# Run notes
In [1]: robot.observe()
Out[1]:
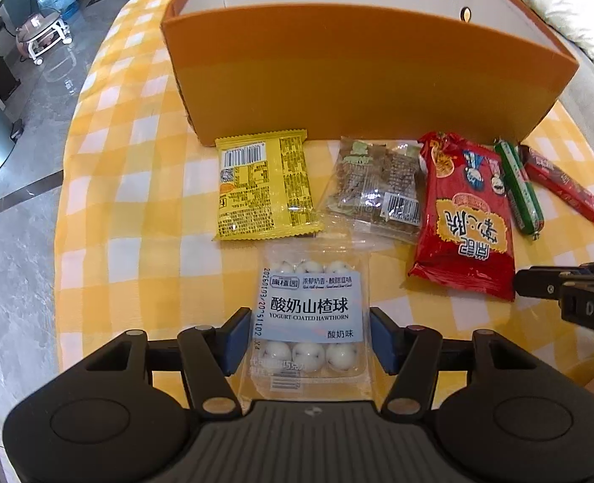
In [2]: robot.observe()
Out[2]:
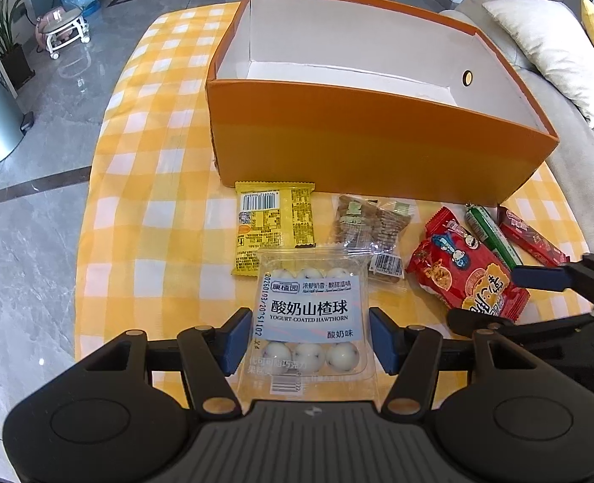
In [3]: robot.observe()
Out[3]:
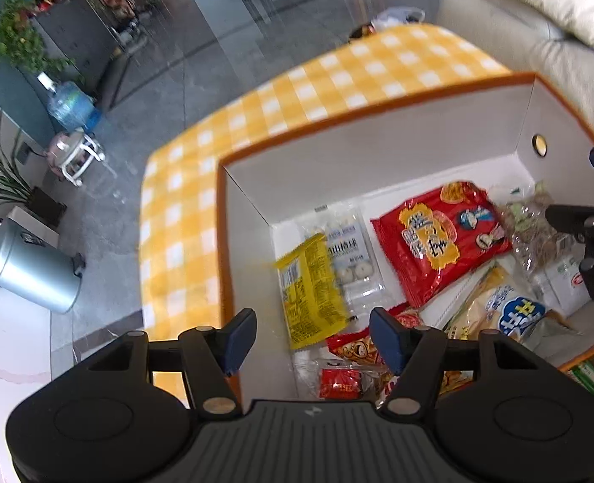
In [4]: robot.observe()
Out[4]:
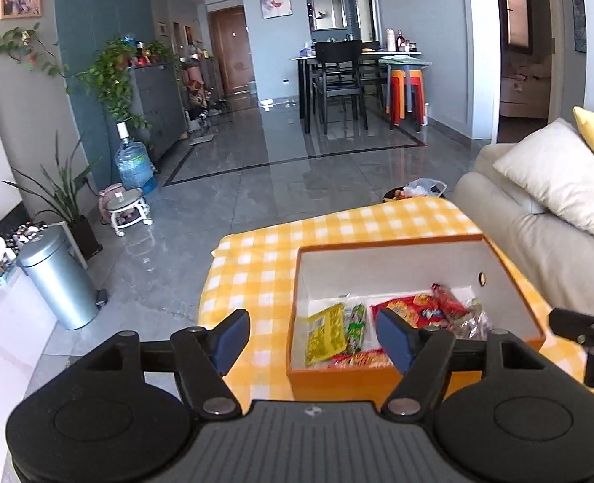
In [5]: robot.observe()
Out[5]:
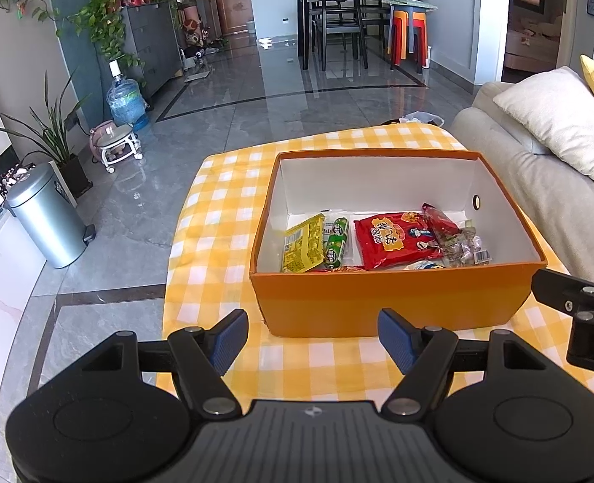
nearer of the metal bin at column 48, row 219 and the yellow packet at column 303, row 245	yellow packet
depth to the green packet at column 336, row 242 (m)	0.39
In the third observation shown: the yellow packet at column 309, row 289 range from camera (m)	0.25
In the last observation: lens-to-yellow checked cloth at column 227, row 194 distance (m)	0.57
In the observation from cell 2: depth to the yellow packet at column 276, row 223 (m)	0.25
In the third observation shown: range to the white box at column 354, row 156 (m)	0.26
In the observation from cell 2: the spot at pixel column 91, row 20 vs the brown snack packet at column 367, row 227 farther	spot at pixel column 91, row 20
